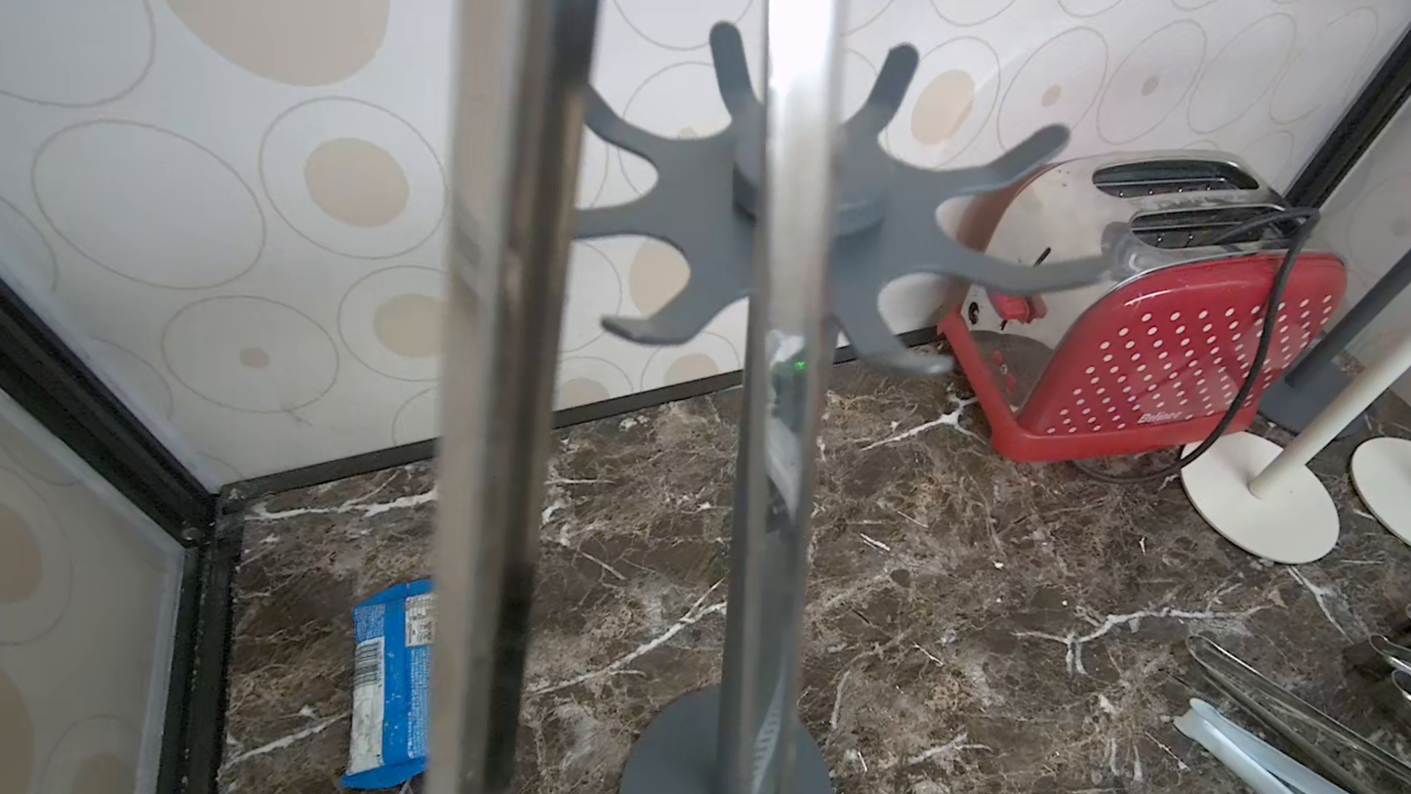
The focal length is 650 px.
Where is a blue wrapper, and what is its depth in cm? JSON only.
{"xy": [398, 613], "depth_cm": 46.5}
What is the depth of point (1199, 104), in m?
0.644
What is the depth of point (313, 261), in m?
0.449
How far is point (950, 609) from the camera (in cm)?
51.8
